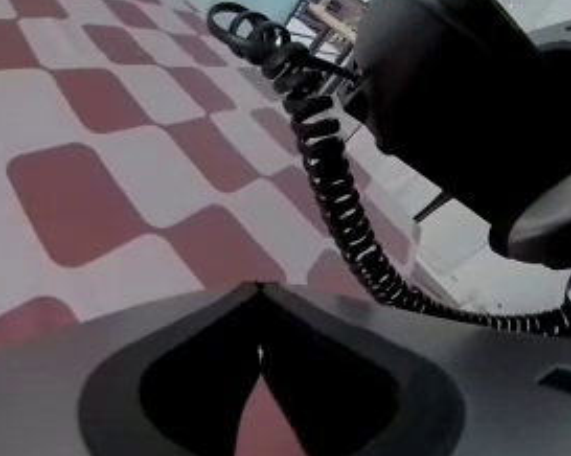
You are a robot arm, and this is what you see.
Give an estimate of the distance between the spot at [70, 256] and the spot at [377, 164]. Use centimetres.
approx. 205.2 cm
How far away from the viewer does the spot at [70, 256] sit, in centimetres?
approx. 15.3 cm
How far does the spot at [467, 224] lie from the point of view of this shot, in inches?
approx. 80.0 in
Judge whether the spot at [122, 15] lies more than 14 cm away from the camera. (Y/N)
Y
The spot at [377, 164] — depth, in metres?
approx. 2.028 m
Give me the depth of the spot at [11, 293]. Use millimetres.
approx. 125 mm
